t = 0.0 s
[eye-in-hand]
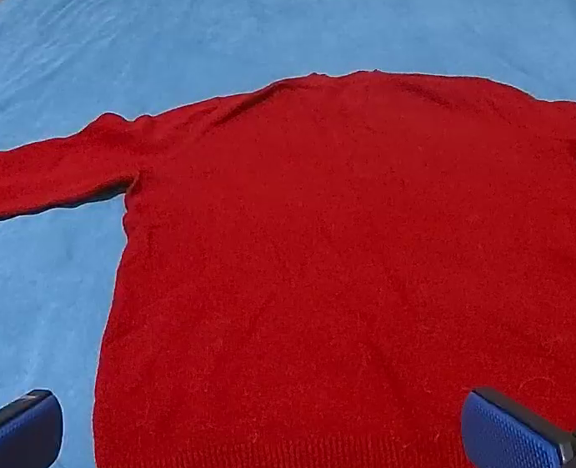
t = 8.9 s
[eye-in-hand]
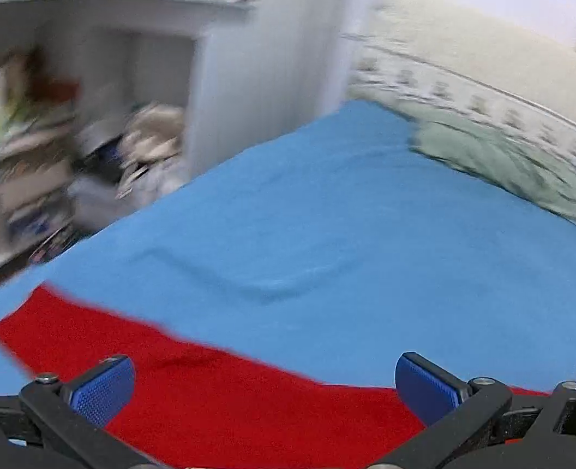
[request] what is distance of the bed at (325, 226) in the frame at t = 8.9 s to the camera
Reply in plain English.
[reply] 57.9 cm or so.
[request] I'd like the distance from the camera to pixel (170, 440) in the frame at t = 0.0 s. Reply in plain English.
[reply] Pixel (170, 440) in the frame at t = 0.0 s sits about 25.7 cm away.
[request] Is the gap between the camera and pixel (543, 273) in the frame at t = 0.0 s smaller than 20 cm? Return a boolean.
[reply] false
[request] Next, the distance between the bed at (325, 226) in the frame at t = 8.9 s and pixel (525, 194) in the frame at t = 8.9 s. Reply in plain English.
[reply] It comes to 80.4 cm.
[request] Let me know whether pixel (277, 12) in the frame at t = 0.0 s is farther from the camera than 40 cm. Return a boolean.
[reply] true
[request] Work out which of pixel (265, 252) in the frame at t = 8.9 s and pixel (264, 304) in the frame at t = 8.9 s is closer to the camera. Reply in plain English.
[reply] Pixel (264, 304) in the frame at t = 8.9 s, it seems.
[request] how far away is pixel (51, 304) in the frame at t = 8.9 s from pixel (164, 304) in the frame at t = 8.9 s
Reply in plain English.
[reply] Close to 10.8 cm.
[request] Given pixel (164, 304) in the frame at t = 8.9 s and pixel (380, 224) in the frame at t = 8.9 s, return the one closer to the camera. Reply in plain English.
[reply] pixel (164, 304) in the frame at t = 8.9 s
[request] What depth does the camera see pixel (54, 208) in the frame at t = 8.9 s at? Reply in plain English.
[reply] Its depth is about 91.7 cm.
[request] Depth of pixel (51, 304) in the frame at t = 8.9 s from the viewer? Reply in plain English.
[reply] It's about 32.0 cm away.
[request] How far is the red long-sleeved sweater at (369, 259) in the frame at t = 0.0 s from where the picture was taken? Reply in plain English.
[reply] Somewhere near 35.6 cm.
